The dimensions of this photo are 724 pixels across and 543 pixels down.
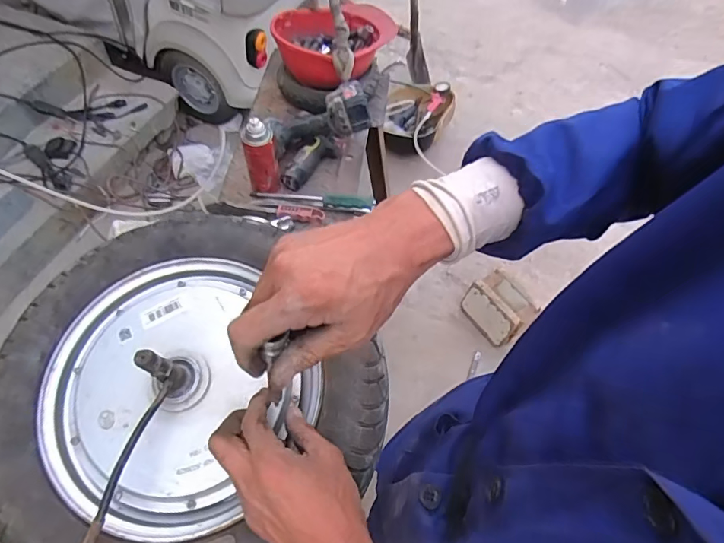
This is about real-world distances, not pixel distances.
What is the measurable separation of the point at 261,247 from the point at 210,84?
181.3 centimetres

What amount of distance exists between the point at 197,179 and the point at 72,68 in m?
0.597

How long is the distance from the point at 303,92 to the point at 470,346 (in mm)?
1043

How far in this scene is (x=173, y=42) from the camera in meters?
1.907

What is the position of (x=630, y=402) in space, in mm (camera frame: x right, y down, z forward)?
(135, 66, 237)

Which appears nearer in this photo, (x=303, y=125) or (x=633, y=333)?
(x=633, y=333)

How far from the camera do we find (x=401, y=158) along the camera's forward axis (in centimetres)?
219.1

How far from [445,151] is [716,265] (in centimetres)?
201.9

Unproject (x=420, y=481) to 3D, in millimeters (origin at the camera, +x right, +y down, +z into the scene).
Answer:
(51, 182, 408)

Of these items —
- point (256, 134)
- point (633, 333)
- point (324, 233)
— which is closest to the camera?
point (633, 333)

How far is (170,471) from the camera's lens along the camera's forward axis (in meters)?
0.429

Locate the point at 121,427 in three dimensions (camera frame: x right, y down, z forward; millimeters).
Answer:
(-225, 145, 440)

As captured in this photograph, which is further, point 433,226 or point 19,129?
point 19,129

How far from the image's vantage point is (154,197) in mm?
1828

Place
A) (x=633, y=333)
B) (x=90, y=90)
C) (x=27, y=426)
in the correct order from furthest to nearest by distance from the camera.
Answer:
(x=90, y=90) > (x=27, y=426) > (x=633, y=333)

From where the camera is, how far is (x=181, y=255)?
51.5 centimetres

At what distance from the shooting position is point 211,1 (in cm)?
164.9

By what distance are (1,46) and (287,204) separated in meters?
1.731

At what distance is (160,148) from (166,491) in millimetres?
1893

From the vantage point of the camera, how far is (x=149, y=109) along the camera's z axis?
6.004 feet

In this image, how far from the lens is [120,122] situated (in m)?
1.779

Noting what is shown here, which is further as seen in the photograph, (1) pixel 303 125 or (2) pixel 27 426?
(1) pixel 303 125

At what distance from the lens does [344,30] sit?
39.09 inches
